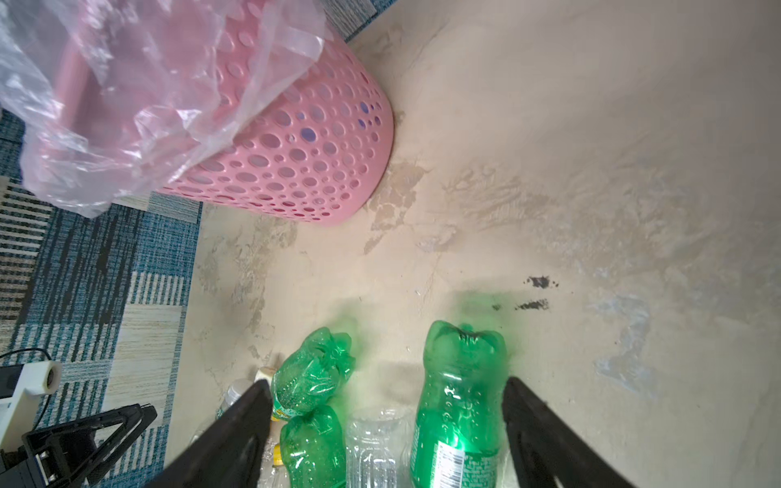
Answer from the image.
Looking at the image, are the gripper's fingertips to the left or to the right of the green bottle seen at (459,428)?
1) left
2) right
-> 1
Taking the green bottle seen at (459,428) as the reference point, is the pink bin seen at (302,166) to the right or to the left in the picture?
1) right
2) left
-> 2
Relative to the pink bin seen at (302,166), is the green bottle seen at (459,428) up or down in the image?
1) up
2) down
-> 2
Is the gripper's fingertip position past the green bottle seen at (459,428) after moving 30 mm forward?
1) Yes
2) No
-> 2
